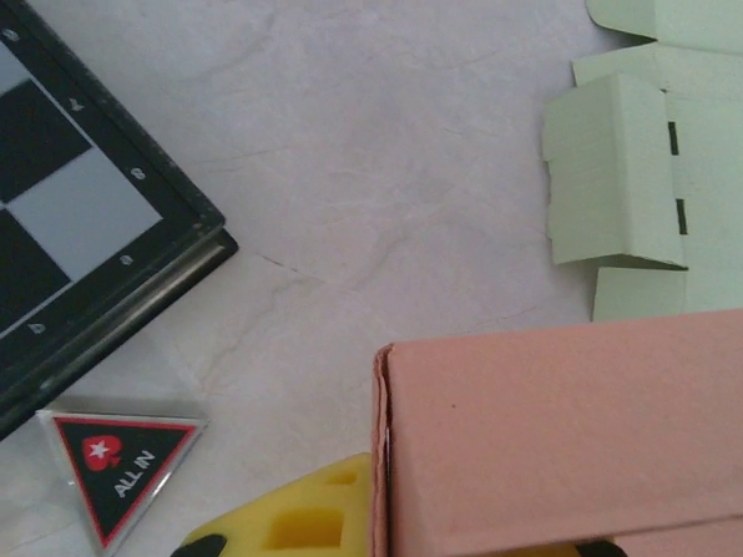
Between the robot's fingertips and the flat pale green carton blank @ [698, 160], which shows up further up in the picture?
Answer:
the flat pale green carton blank @ [698, 160]
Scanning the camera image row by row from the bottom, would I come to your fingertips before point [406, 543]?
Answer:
no
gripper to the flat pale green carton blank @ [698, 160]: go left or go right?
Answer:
right
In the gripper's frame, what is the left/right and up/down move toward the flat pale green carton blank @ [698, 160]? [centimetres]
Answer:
right by 16.7 centimetres, then up by 2.3 centimetres
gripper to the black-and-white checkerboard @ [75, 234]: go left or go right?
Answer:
left
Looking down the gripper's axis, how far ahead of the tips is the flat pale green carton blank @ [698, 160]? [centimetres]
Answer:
approx. 20.3 centimetres
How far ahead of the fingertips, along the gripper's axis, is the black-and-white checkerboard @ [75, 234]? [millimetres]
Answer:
approx. 113 millimetres
